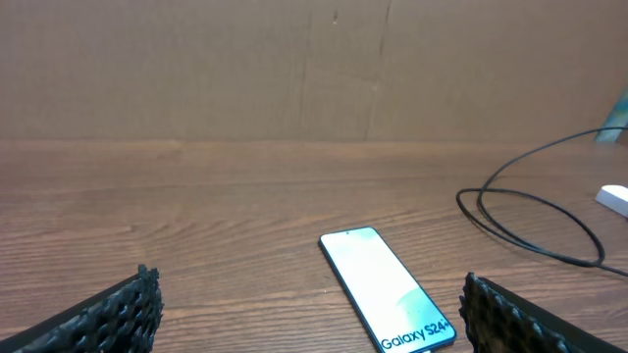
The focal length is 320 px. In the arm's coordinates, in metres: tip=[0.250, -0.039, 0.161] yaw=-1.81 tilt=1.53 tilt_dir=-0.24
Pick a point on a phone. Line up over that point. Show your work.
Phone: at (408, 327)
Where the gripper would land: below the picture
Offset right in the picture ≈ 0.105 m
Offset up in the picture ≈ 0.115 m
Picture right, in the arm's axes = (cos(yaw), sin(yaw)) = (cos(-1.81), sin(-1.81)) = (-0.237, -0.972)
Picture up, in the arm's axes = (-sin(yaw), cos(yaw)) = (0.972, -0.237)
Move = offset right × picture right + offset up × picture up = 0.105 × (-0.237, -0.972) + 0.115 × (0.972, -0.237) = (0.087, -0.129) m
Goal = tip + move = (0.250, -0.039) + (0.087, -0.129) = (0.337, -0.168) m
Length of the move = √(0.087² + (-0.129)²) = 0.156 m
Lined up before moving (within 0.02 m)? 0.156 ≥ 0.02, so no
